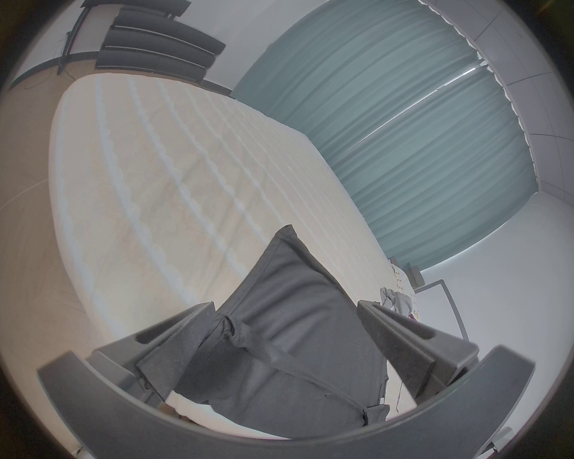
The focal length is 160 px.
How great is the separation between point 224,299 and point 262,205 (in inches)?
7.66

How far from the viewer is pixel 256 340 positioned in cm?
15.8

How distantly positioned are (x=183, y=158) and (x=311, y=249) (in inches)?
12.51

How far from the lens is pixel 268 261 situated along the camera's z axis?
0.241m

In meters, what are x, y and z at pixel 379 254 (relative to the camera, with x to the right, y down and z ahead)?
(0.716, 0.196, 1.084)

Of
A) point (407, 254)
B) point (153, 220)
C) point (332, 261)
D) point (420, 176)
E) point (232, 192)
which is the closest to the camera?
point (153, 220)

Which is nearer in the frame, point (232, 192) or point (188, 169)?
point (188, 169)

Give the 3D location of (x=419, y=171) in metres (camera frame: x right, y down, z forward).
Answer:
(1.316, -0.576, 1.183)

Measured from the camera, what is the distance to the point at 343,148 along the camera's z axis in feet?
4.640

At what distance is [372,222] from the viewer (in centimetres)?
158.6

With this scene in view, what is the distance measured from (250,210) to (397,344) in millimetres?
267

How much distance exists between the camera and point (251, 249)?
236mm

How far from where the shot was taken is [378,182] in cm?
140.6

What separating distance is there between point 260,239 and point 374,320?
8.39 inches

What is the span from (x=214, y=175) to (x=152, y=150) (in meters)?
0.110

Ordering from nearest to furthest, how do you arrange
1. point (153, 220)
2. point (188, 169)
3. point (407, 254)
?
point (153, 220), point (188, 169), point (407, 254)

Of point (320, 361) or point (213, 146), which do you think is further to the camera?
point (213, 146)

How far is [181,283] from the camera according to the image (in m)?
0.141

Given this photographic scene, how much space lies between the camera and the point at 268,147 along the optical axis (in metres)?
0.471

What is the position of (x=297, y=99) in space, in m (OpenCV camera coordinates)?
(0.113, -1.424, 1.381)

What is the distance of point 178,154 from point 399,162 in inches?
68.44

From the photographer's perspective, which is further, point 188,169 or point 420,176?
point 420,176

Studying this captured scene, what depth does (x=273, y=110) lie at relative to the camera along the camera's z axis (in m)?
1.530
